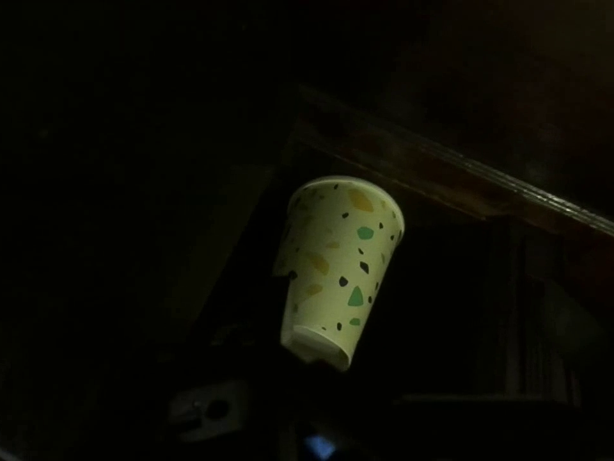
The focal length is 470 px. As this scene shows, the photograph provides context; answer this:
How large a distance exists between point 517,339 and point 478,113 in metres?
0.126

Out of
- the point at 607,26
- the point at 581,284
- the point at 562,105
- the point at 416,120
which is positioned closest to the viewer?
the point at 607,26

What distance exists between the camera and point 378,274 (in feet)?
0.968

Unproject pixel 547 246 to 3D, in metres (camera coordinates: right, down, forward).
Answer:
(0.153, 0.010, 0.291)

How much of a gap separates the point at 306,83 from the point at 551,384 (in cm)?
21.1

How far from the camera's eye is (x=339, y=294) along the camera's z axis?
26.9 cm

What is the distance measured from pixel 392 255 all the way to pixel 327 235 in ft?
0.219

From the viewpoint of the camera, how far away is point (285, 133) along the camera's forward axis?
289 millimetres

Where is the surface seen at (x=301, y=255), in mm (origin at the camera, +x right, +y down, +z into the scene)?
(-3, 15, 282)

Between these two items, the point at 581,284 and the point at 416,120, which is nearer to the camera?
the point at 416,120

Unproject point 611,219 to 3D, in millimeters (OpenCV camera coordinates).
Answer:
(191, -7, 286)

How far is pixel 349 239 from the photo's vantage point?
0.939ft

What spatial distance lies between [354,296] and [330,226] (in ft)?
0.152

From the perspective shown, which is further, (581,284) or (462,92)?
(581,284)

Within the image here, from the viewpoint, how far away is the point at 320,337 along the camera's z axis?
257 millimetres

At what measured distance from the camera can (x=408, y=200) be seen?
12.27 inches

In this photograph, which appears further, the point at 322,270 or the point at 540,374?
the point at 322,270

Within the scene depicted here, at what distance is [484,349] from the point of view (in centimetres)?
24.8

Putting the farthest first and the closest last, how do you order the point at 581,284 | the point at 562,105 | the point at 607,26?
the point at 581,284 → the point at 562,105 → the point at 607,26

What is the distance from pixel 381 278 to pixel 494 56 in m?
0.145

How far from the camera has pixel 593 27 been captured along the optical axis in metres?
0.210

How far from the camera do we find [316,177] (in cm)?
31.5

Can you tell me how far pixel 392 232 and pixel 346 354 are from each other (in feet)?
0.294
